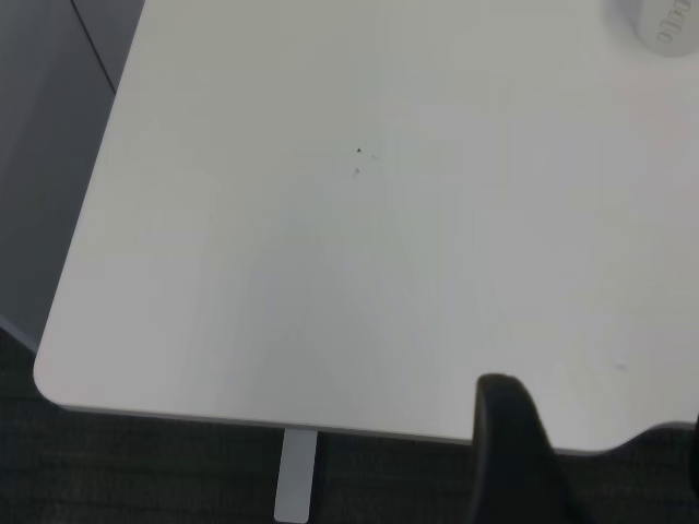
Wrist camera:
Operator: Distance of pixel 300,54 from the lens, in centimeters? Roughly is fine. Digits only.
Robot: 61
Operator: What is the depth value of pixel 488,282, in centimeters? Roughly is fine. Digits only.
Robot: 52
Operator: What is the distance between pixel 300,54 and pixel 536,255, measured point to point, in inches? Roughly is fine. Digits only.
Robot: 11
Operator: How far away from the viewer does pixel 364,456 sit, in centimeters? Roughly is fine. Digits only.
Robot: 131
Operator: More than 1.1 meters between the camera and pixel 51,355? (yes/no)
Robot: no
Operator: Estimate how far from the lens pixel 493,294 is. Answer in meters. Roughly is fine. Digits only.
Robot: 0.51
